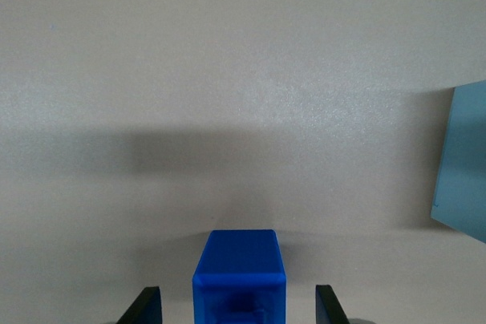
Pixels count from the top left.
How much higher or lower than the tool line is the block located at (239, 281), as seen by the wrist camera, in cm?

0.7 centimeters up in the tool frame.

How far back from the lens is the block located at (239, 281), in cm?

Estimated at 14.8 centimeters.

